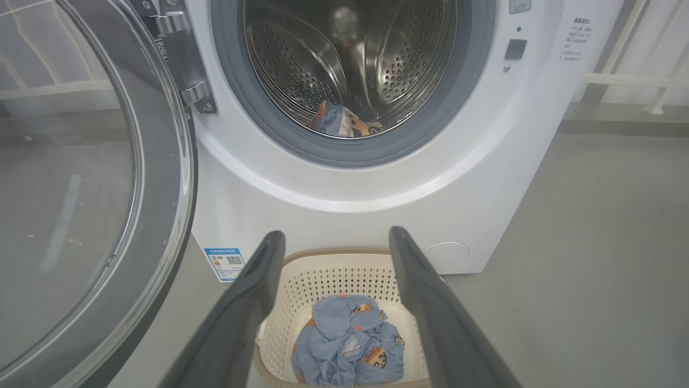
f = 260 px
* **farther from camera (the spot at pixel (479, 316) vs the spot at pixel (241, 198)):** The spot at pixel (479, 316).
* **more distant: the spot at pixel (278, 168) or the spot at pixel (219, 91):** The spot at pixel (278, 168).
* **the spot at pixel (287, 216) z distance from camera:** 42.9 cm.
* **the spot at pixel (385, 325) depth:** 46.5 cm.
